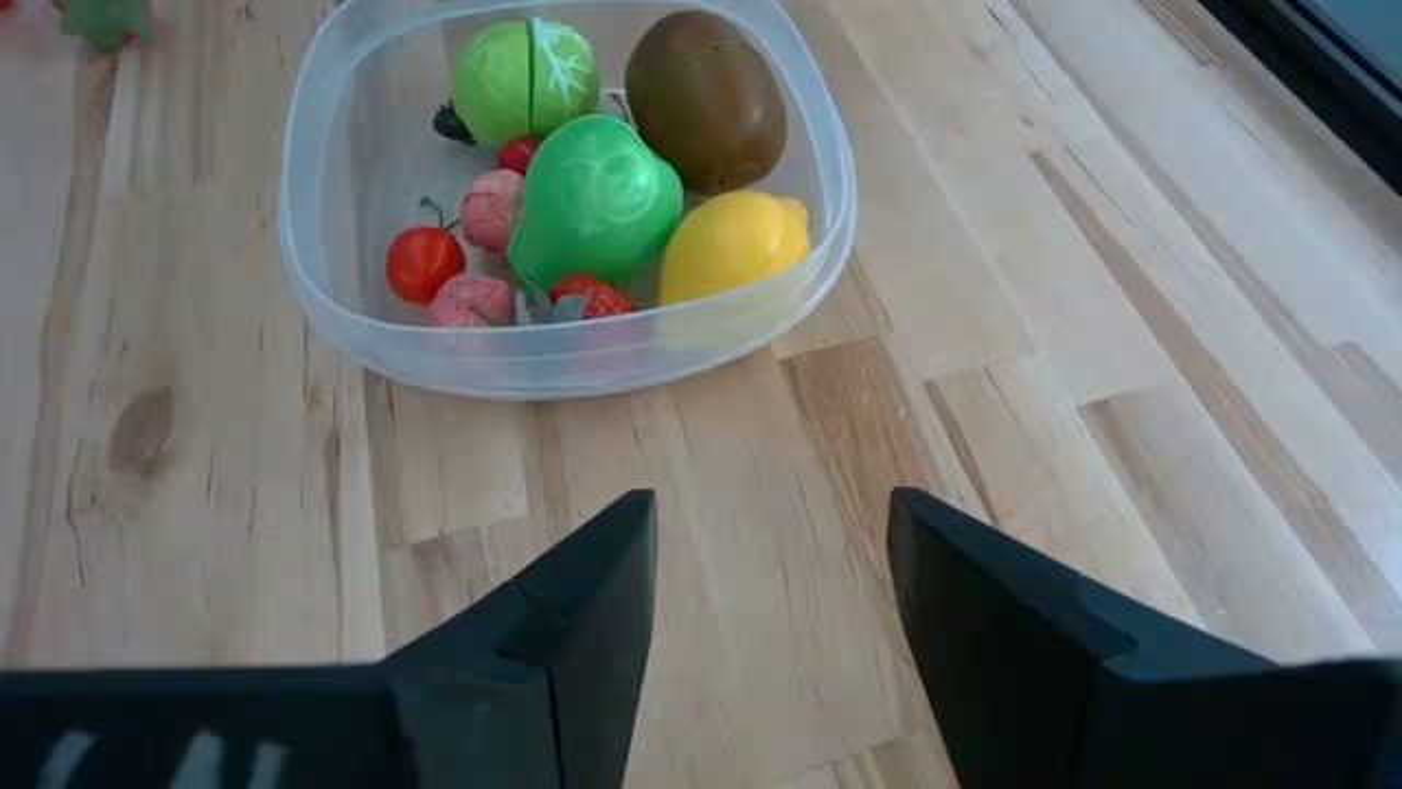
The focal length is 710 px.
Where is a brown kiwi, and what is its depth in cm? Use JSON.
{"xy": [706, 97], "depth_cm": 22.7}
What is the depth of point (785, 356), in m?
0.239
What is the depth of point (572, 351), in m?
0.198
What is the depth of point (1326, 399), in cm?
23.9
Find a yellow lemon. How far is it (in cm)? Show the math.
Location: (734, 242)
Edges: (664, 260), (807, 219)
Size in pixels = sqrt((807 - 664)**2 + (260 - 219)**2) = 149 px
Real size ~ 4.5 cm
Depth = focal length * real size / size in pixels = 710 * 4.5 / 149 = 21.4 cm
